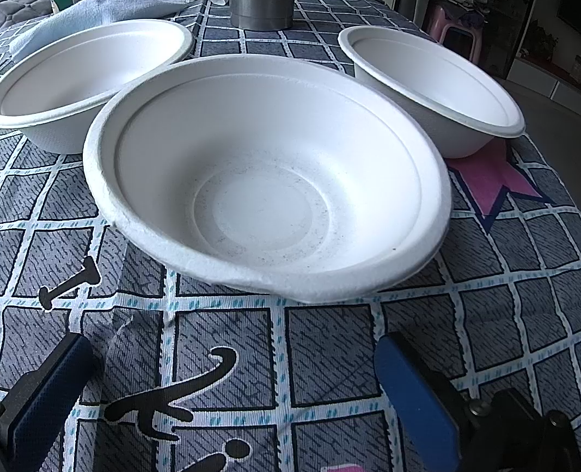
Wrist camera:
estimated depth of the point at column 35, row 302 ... 12.6 cm
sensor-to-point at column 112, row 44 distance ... 22.2 cm
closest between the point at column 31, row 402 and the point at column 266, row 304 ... The point at column 31, row 402
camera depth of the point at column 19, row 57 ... 28.0 cm
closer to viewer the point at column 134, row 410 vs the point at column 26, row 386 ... The point at column 26, row 386
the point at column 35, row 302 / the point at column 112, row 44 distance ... 22.2 cm
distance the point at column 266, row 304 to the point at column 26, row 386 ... 10.3 cm
